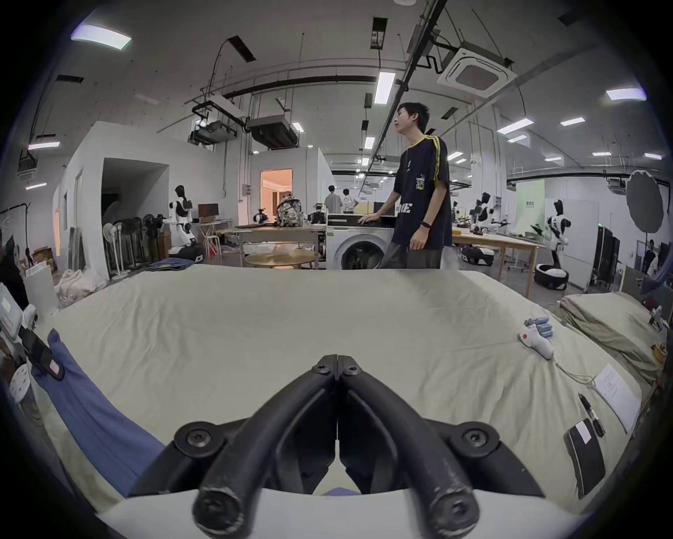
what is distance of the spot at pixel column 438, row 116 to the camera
226.8 inches
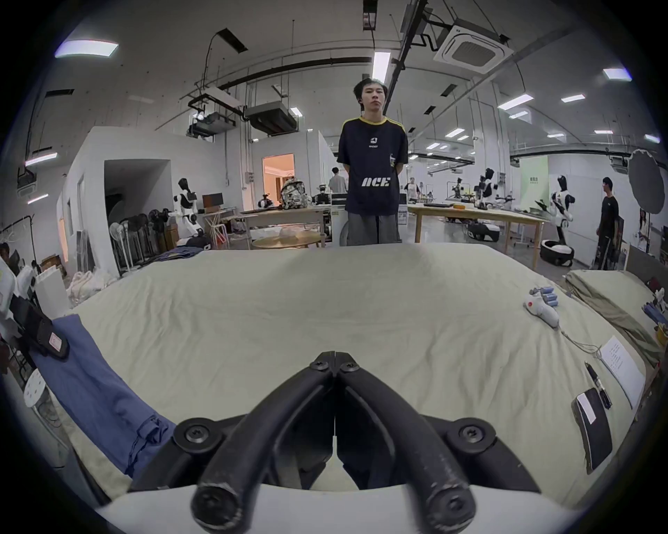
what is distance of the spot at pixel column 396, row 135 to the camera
38.8 inches
